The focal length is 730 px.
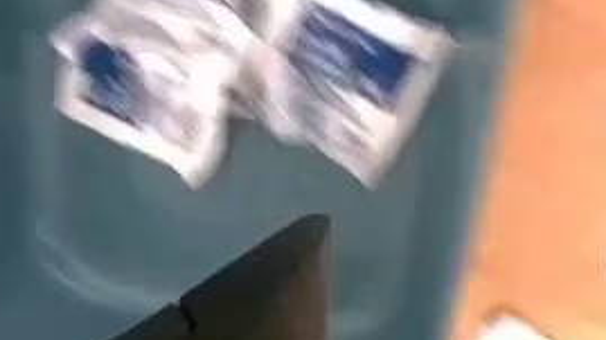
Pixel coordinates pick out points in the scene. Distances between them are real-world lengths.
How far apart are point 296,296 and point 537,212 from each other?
13.4cm

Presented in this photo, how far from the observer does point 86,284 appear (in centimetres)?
23.4

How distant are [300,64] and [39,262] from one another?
0.102m

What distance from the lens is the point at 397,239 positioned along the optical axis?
0.210m

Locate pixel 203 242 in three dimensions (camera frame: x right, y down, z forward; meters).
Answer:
(-0.028, 0.021, 0.223)

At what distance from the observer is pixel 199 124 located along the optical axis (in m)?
0.204

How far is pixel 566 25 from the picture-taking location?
0.596ft

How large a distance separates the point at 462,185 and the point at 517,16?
0.160 ft

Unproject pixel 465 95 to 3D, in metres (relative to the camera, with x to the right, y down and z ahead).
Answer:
(0.044, -0.020, 0.193)

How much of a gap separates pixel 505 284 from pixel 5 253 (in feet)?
0.473

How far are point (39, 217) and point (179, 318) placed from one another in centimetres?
16.9

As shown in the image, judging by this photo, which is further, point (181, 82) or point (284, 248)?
point (181, 82)

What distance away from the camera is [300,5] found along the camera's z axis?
0.188 metres

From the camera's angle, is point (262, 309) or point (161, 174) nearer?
point (262, 309)

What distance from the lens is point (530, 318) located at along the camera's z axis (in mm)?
212

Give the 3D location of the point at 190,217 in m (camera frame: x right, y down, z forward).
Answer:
(-0.032, 0.013, 0.222)

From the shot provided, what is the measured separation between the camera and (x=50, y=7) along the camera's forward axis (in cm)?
20.9

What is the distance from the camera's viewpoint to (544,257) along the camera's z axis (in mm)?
204

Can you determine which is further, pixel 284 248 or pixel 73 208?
pixel 73 208

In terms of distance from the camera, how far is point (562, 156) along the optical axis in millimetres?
193
